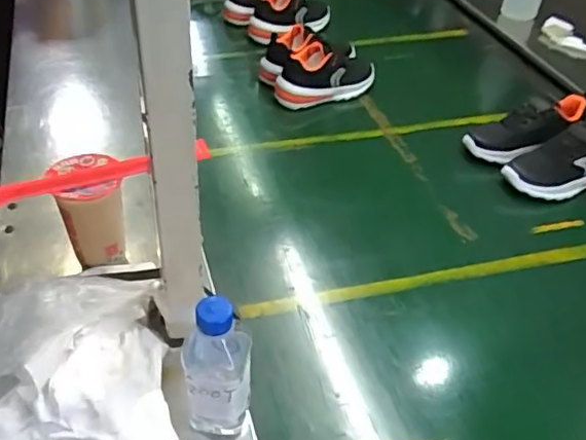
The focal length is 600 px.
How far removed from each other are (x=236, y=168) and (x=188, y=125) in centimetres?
45.5

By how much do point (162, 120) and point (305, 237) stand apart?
370 mm

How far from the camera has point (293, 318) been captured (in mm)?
733

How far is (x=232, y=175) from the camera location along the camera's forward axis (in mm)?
932

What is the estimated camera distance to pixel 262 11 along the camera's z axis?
125.2 centimetres

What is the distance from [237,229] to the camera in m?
0.842

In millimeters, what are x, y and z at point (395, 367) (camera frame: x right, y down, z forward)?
(117, 172, 696)

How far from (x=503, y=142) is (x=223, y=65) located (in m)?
0.532

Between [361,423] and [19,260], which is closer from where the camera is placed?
[361,423]

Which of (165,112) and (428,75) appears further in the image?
(428,75)

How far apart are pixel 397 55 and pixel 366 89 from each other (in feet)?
0.516

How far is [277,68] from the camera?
43.16 inches

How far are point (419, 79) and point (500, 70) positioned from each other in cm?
20.2

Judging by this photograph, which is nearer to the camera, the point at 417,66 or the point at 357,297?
the point at 357,297

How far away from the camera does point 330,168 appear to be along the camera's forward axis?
961mm

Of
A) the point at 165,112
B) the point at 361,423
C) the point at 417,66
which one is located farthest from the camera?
the point at 417,66

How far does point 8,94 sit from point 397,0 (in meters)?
0.994

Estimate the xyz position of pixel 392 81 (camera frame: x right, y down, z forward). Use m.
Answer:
(0.191, -0.268, 1.211)

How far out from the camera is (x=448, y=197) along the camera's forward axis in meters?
0.935

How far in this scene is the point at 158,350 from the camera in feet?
2.044

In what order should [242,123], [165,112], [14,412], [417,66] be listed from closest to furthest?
1. [165,112]
2. [14,412]
3. [242,123]
4. [417,66]

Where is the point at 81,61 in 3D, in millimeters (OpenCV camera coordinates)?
(-401, -300, 1124)

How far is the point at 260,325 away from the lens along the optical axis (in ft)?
2.379
